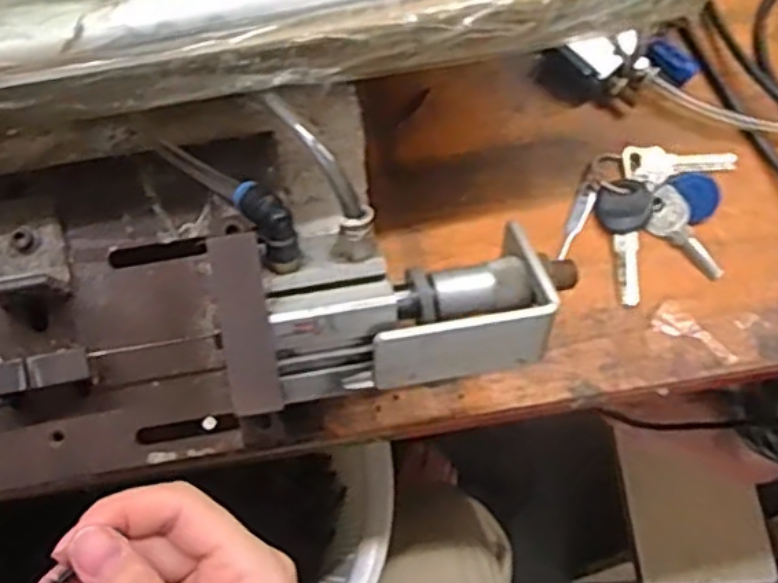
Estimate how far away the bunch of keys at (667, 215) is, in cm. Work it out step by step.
Opposite edges: (557, 258), (714, 258)
Actual size ≈ 8.4 cm
Apparent size = 714 - 557 = 157 px
Focal length ≈ 810 px
Distance = focal length * actual size / apparent size = 810 * 8.4 / 157 = 43.3 cm
